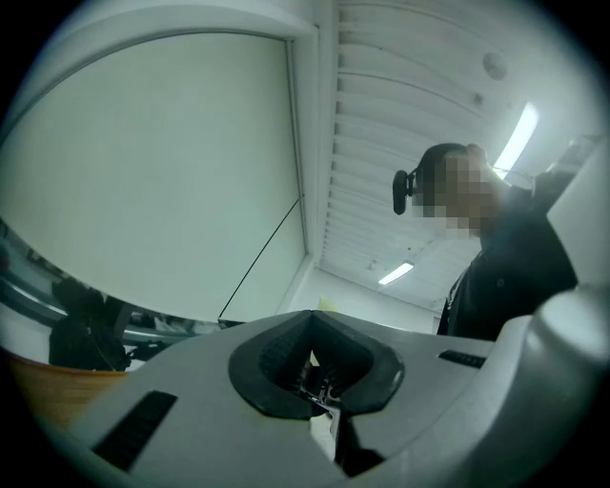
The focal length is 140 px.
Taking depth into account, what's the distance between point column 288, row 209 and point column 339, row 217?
About 106.9 cm.

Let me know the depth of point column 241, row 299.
It's 141.3 cm away.

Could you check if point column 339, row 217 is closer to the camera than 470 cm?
yep

